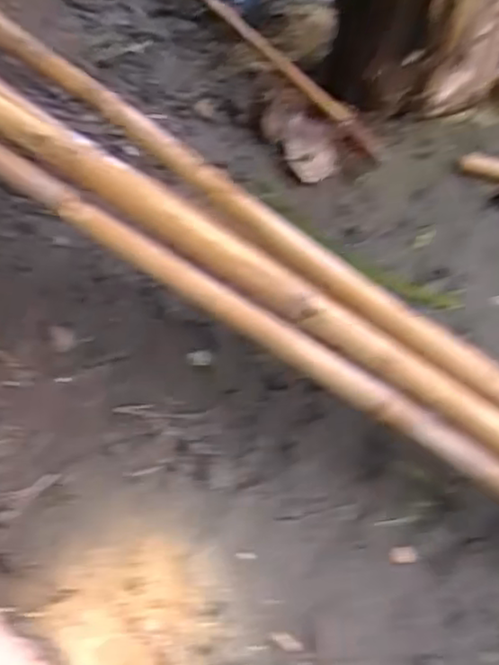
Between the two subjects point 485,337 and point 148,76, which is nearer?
point 485,337

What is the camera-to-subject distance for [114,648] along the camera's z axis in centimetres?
66.5

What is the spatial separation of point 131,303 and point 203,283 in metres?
0.207

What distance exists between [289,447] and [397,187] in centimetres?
60.2

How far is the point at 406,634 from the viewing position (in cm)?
71.9

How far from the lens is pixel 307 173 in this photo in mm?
1218

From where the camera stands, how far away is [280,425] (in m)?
0.856

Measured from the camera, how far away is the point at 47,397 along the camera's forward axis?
2.734 ft

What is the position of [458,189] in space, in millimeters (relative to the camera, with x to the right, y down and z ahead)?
(368, -252, 1242)

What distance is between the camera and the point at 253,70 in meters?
1.449

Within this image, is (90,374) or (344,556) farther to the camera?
(90,374)

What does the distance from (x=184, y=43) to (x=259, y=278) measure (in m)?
0.934

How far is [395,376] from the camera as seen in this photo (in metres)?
0.750

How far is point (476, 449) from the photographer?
29.19 inches

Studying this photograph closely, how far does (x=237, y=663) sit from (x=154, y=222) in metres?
0.481

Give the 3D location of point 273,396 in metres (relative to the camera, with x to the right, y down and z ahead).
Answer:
(0.030, 0.083, 0.885)

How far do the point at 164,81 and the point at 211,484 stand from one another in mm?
900

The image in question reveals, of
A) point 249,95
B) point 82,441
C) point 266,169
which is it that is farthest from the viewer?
point 249,95

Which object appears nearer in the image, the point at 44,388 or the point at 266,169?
the point at 44,388

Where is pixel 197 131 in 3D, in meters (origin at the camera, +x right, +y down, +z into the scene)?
(-0.100, -0.379, 1.294)

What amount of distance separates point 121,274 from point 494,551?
1.967ft

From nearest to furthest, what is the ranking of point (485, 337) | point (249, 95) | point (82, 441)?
point (82, 441)
point (485, 337)
point (249, 95)

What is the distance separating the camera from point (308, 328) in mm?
771
